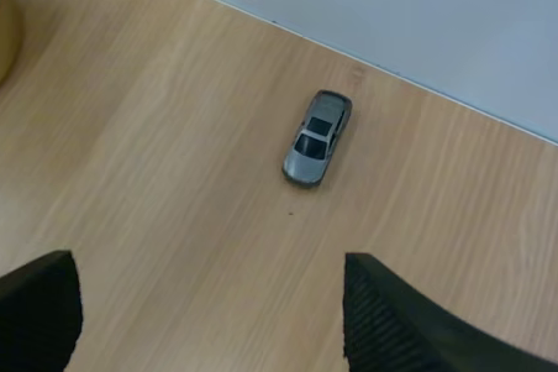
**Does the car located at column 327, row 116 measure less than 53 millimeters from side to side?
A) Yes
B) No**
A)

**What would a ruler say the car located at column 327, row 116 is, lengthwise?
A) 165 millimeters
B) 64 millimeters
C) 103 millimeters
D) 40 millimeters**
B)

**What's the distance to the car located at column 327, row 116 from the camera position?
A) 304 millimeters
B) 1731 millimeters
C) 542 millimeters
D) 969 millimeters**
A)

